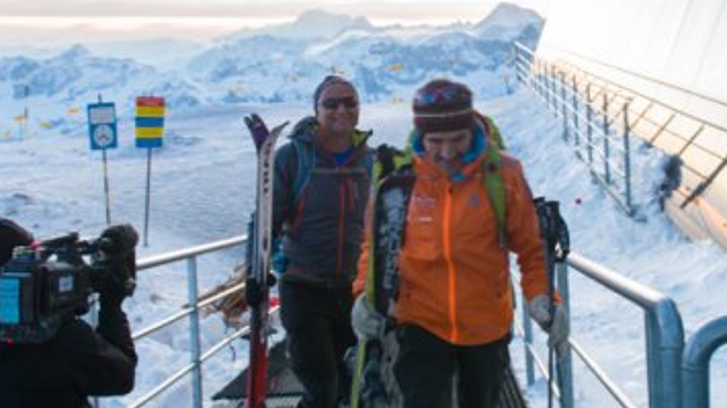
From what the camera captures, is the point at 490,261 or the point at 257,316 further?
the point at 257,316

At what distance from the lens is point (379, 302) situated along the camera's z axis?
3.52 m

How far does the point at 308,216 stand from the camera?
14.4ft

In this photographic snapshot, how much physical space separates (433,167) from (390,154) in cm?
28

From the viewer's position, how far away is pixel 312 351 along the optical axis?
437 cm

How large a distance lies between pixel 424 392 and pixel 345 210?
1.26 meters

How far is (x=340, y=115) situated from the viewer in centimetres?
437

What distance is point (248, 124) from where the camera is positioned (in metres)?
4.39

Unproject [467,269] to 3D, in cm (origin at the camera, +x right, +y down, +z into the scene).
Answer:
(42, 26, 336)

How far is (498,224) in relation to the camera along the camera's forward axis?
336 cm

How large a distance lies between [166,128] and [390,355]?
5606 cm

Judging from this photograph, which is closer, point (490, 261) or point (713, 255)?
point (490, 261)

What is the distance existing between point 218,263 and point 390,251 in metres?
17.7

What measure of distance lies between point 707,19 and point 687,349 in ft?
35.9

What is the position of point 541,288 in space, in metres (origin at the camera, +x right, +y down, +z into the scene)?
(0.72, 0.34, 3.37)

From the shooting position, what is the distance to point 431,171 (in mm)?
3439

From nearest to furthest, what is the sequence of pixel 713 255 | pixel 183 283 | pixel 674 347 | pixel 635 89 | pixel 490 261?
pixel 674 347 → pixel 490 261 → pixel 713 255 → pixel 635 89 → pixel 183 283

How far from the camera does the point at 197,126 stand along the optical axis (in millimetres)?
61451

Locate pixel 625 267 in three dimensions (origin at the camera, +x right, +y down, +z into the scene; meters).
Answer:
(3.18, 0.76, 10.06)

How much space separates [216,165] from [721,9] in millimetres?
29773

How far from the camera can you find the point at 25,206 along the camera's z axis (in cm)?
2961

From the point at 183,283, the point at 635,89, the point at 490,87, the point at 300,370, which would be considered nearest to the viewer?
the point at 300,370

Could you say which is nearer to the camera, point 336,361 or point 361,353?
point 361,353
